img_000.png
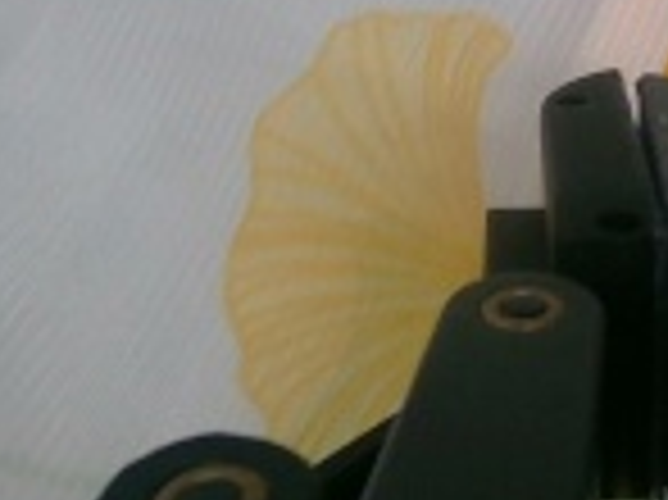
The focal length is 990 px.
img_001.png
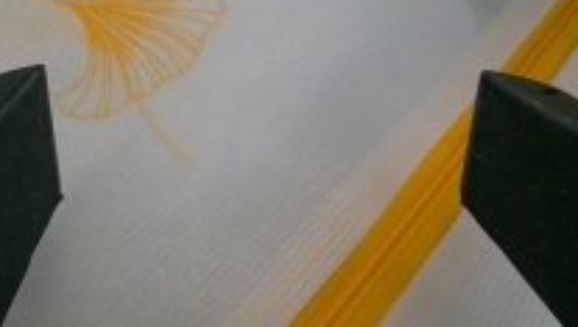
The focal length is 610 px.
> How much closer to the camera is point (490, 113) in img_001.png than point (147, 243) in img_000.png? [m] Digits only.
0.021
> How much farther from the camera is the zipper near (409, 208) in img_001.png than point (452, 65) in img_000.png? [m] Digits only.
0.022
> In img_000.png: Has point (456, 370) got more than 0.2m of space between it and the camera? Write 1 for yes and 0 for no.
0
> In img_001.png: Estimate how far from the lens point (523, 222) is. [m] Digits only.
0.095
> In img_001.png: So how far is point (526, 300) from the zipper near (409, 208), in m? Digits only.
0.029
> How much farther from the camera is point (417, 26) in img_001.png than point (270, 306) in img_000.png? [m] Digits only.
0.048
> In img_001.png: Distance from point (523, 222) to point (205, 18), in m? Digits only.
0.083
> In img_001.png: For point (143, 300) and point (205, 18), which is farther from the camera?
point (205, 18)
